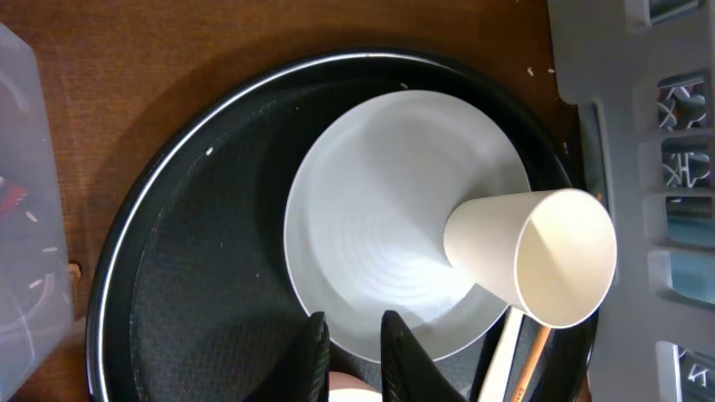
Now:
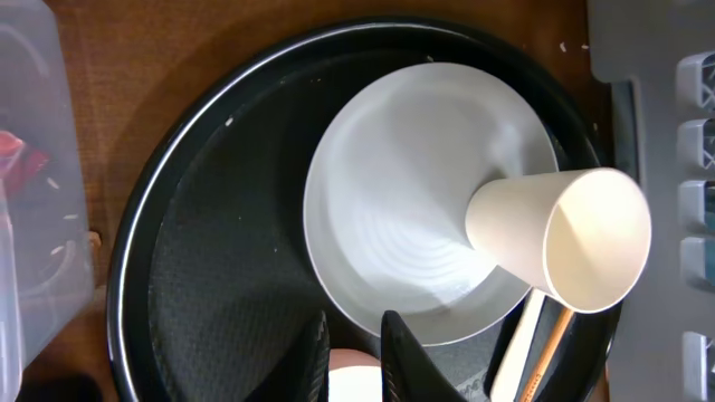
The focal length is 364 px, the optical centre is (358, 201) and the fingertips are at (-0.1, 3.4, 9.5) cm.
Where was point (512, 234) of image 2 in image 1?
[487, 252]
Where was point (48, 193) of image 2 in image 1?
[27, 227]
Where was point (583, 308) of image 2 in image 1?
[556, 324]
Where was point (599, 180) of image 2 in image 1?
[565, 199]
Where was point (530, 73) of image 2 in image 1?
[501, 97]
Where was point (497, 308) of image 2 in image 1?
[478, 325]
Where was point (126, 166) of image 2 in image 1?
[106, 198]
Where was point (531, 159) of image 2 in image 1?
[504, 178]
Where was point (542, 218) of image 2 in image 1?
[513, 237]
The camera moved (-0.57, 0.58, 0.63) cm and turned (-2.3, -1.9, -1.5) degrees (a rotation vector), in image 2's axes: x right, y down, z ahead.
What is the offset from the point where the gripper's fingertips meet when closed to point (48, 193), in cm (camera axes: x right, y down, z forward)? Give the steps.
In image 1: (27, 227)
Lens distortion: small
Without the rotation = (27, 227) rotated by (2.3, 1.9, 1.5) degrees = (49, 204)
Disparity in y = 204 - 193 = 11 px
Pixels from centre = 204 - 201 = 3 px
Depth = (focal length * move down - pixels from centre * move ahead) / disparity = (364 * 0.58 - 3 * 0.63) / 11 = (211.12 - 1.89) / 11 = 209.23 / 11 = 19.0 cm
Right of the camera ~ -16.4 cm
Down from the camera ~ -0.4 cm
Offset = (right, down, depth) - fingertips = (-16.4, -0.4, 19.0) - (-0.1, 3.4, 9.5) = (-16.3, -3.8, 9.5) cm
Between the fingers? no
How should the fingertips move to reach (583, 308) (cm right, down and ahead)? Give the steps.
In image 1: (556, 324)
Lens distortion: small
Without the rotation = (556, 324) rotated by (2.3, 1.9, 1.5) degrees = (566, 315)
Disparity in x = 566 - 583 = -17 px
Pixels from centre = 566 - 358 = 208 px
Depth = (focal length * move right - pixels from centre * move ahead) / disparity = (364 * (-0.57) - 208 * 0.63) / (-17) = (-207.48 - 131.04) / (-17) = -338.52 / (-17) = 19.9 cm
Right of the camera ~ 12.5 cm
Down from the camera ~ 5.9 cm
Offset = (right, down, depth) - fingertips = (12.5, 5.9, 19.9) - (-0.1, 3.4, 9.5) = (12.6, 2.5, 10.4) cm
Between the fingers? no
